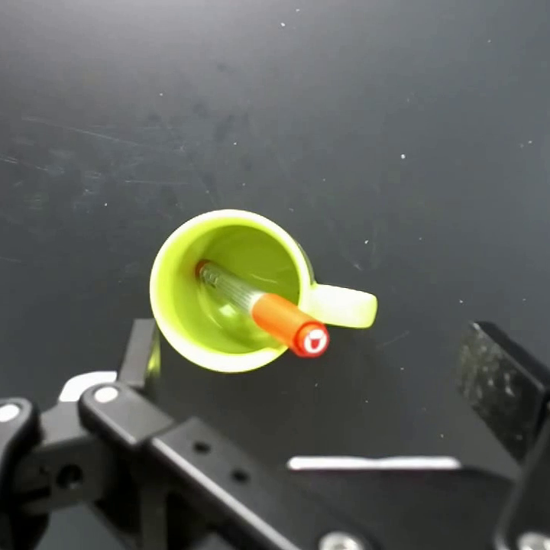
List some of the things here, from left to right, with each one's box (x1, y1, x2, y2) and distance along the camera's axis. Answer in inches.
1. green mug: [150, 209, 377, 373], 14.2 in
2. orange marker: [196, 260, 329, 358], 9.9 in

